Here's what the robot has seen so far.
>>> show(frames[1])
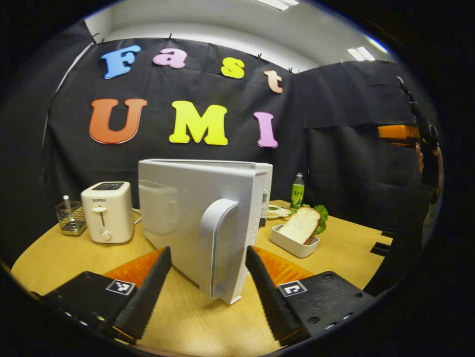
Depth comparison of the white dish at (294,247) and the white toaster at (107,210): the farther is the white dish.
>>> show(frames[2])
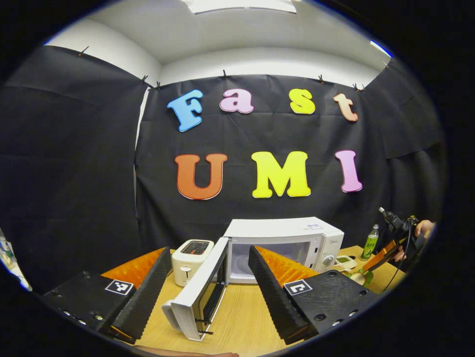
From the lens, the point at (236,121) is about 37.4 in away.
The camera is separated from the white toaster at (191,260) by 16.3 in.
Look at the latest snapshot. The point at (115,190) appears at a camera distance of 28.6 in.
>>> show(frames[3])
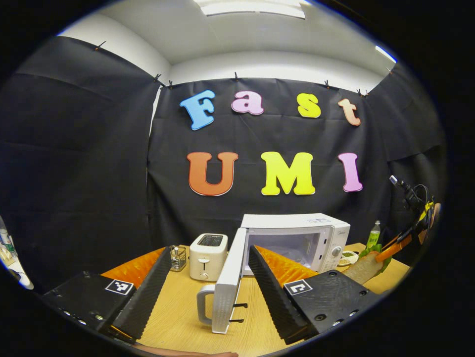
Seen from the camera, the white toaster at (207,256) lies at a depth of 17.6 in.
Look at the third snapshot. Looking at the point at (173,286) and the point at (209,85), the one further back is the point at (209,85).
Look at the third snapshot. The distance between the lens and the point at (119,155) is 28.5 in.
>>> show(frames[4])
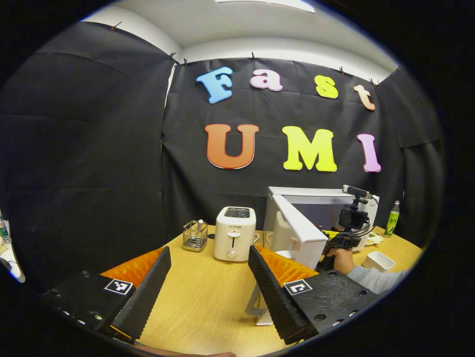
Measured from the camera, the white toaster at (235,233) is 16.6 in away.
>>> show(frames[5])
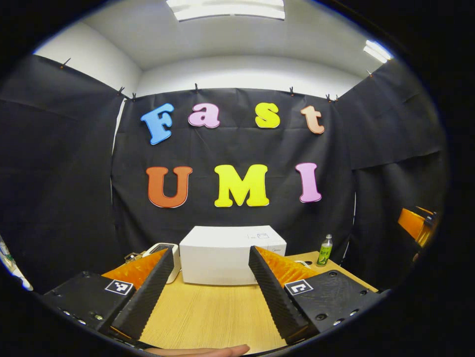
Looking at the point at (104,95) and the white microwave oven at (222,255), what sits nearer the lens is the white microwave oven at (222,255).
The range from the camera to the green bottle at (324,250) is 24.9 in.
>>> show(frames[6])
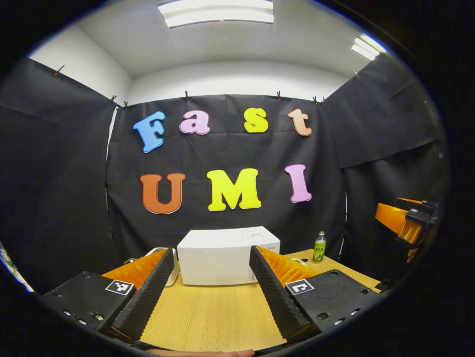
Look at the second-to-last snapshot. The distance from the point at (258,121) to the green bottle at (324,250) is 39.8 in.
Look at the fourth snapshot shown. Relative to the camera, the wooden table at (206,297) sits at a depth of 10.0 in.
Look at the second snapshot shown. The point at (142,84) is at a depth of 34.4 in.
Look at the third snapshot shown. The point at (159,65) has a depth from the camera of 54.4 in.
